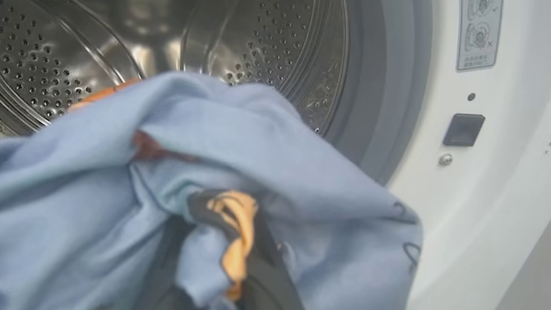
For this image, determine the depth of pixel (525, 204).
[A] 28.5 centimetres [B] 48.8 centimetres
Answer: A
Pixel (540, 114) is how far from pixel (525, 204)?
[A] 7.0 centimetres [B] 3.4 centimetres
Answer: A
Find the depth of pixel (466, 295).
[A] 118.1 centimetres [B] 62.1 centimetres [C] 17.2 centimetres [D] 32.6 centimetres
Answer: D
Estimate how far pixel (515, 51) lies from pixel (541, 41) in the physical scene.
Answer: 1.3 centimetres
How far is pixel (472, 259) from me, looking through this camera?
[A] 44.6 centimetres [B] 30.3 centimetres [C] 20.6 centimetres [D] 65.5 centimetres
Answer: B
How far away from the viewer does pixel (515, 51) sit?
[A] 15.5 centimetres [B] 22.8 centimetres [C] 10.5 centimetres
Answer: B
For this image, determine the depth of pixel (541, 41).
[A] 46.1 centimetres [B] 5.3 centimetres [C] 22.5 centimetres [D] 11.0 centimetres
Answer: C
